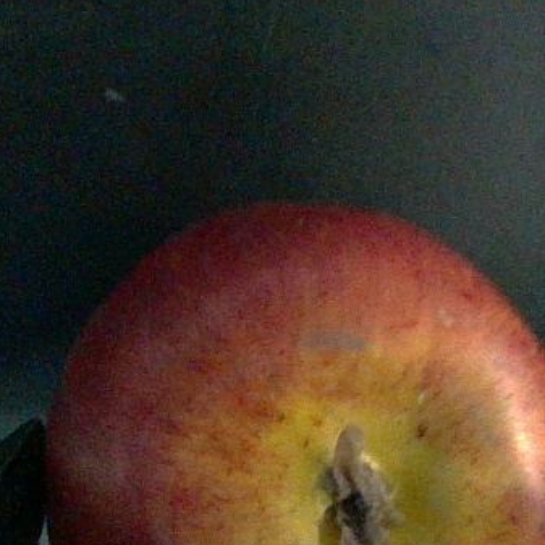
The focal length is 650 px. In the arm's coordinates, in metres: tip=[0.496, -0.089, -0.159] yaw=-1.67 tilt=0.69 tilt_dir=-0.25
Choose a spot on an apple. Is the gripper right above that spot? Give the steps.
Apple: at (309, 460)
Where the gripper would land: (310, 448)
Offset right in the image ≈ -0.006 m
Offset up in the image ≈ 0.001 m
Image right, in the arm's axes = (cos(yaw), sin(yaw)) = (cos(-1.67), sin(-1.67)) = (-0.099, -0.995)
Image up, in the arm's axes = (-sin(yaw), cos(yaw)) = (0.995, -0.099)
Move = offset right × image right + offset up × image up = -0.006 × (-0.099, -0.995) + 0.001 × (0.995, -0.099) = (0.002, 0.006) m
Goal = tip + move = (0.496, -0.089) + (0.002, 0.006) = (0.498, -0.083) m
Distance to move = √(0.002² + 0.006²) = 0.006 m
Lined up (within 0.02 m)? 0.006 < 0.02, so yes
